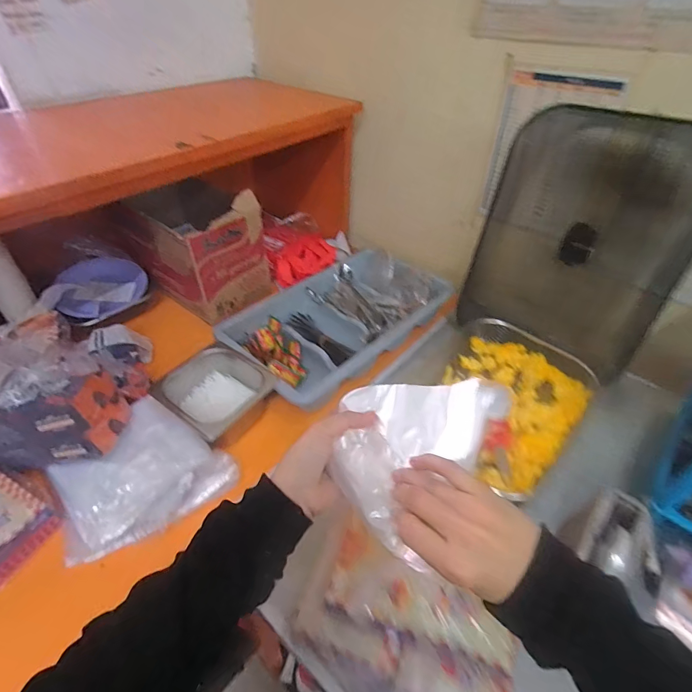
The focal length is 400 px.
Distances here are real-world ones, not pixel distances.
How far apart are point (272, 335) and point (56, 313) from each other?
0.436 meters

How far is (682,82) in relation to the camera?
0.635 m

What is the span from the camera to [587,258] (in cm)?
86.4

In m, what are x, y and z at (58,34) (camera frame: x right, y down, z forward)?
(-0.573, -0.622, 0.793)

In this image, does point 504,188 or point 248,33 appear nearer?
point 504,188

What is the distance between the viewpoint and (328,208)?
1.143 meters

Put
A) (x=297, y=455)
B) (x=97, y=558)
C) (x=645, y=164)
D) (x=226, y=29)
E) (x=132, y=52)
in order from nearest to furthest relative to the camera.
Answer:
1. (x=297, y=455)
2. (x=97, y=558)
3. (x=645, y=164)
4. (x=132, y=52)
5. (x=226, y=29)

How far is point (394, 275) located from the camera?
3.161 feet

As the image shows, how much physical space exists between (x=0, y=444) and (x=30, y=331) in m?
0.260

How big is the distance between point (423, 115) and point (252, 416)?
0.803 m

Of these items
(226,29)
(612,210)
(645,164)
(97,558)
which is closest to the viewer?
(97,558)

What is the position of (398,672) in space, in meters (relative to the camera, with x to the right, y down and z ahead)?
(0.051, 0.318, 0.387)

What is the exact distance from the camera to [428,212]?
1058 mm

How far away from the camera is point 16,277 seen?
79.7cm

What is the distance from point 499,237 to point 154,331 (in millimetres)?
855

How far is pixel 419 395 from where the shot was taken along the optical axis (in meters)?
0.373

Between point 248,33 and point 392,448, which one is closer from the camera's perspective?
point 392,448

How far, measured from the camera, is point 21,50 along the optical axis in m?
0.754

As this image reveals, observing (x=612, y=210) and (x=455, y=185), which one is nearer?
(x=612, y=210)

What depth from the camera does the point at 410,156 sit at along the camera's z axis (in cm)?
101.4

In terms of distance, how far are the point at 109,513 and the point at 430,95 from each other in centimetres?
104.7

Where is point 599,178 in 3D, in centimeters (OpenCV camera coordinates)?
(49.8, -32.8, 78.0)

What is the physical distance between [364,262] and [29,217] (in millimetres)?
709
